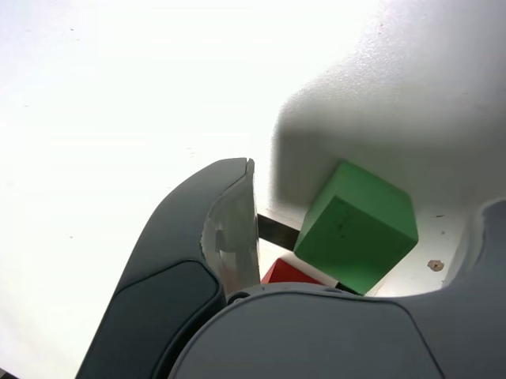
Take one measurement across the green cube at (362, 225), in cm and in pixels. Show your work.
Physical size ≈ 5.4 cm
Edges: (332, 276), (388, 183)
Size in the image = √((388 - 332)² + (276 - 183)²) = 109 px
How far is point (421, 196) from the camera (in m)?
0.15
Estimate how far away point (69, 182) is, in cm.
24.3
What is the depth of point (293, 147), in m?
0.17
